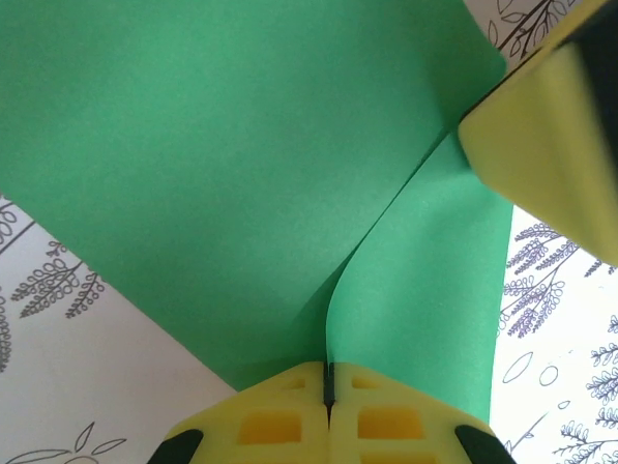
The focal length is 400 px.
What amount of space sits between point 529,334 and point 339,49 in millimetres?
88

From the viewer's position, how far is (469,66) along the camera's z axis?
90 millimetres

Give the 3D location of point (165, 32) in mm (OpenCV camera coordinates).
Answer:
(-27, -38, 77)

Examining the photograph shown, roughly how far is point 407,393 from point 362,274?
28 mm

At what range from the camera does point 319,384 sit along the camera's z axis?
7.9cm

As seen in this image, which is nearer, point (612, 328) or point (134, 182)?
point (134, 182)

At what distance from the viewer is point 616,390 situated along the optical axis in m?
0.117

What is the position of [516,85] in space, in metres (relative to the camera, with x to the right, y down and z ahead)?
(0.031, -0.022, 0.059)

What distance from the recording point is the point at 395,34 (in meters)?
0.085

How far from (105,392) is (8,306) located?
0.083ft

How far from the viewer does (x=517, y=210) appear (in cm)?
9.9

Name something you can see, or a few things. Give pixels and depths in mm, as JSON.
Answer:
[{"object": "paper", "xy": [224, 162], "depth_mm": 82}]

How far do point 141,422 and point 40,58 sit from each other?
7.5cm

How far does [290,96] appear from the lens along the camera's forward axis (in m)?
0.083

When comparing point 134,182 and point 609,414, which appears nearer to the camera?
point 134,182

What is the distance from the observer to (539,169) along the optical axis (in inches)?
2.49

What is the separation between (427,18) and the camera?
86 millimetres
